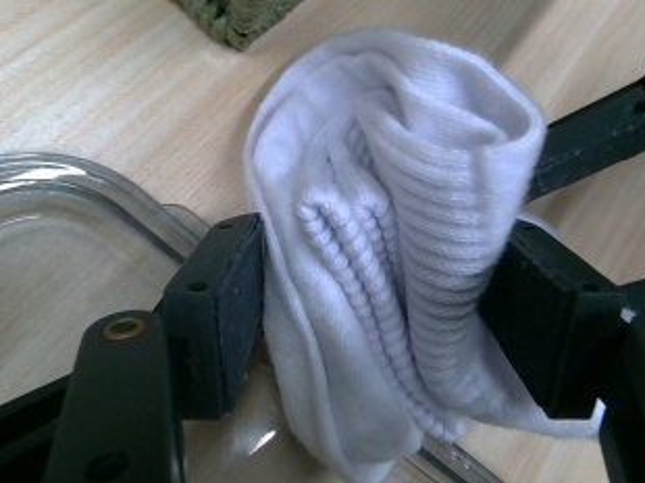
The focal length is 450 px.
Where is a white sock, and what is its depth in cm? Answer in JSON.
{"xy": [394, 140], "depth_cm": 8.3}
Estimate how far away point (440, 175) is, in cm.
7.9
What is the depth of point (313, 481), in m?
0.112
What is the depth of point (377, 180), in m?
0.090
